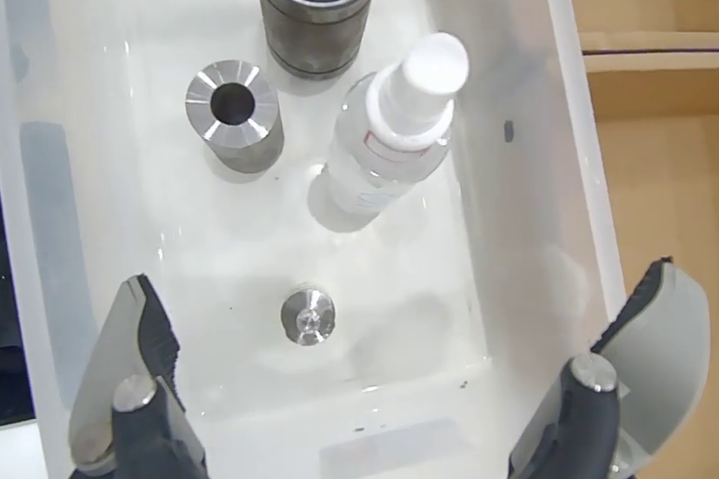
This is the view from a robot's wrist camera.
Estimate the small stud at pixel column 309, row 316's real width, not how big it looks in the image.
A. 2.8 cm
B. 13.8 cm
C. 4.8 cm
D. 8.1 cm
A

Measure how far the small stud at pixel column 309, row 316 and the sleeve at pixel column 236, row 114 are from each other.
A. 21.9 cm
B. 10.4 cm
B

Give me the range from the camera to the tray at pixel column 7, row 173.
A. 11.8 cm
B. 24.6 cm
A

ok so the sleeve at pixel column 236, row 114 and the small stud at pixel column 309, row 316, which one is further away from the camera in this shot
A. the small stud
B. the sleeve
A

